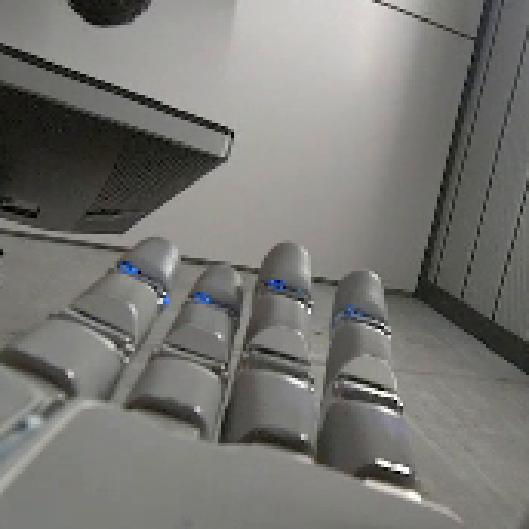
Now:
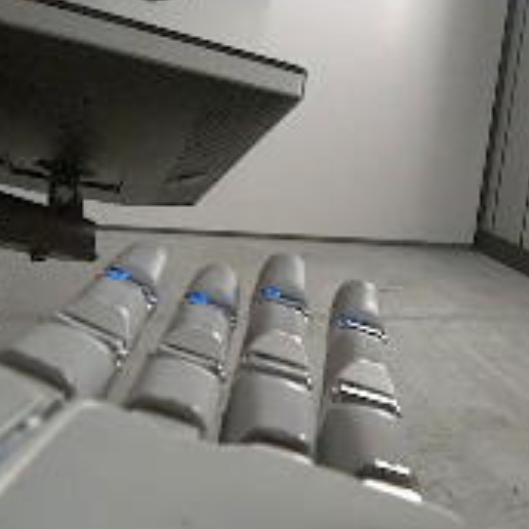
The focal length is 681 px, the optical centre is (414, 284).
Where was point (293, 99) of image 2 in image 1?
[219, 159]
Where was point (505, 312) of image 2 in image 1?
[438, 368]
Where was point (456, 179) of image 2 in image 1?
[404, 227]
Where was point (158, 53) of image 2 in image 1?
[77, 100]
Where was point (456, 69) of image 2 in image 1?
[414, 119]
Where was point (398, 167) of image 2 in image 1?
[347, 209]
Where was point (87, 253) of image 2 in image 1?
out of view
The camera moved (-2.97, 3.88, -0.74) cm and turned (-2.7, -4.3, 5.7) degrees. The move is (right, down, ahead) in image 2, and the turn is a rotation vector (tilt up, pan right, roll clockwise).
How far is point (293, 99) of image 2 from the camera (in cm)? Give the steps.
In image 1: (219, 159)
Lens distortion: small, but non-square pixels can throw off triangulation
Depth by eye ≈ 60.5 cm
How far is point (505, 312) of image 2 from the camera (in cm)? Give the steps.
In image 1: (438, 368)
Lens distortion: small, but non-square pixels can throw off triangulation
Depth by eye ≈ 183.5 cm
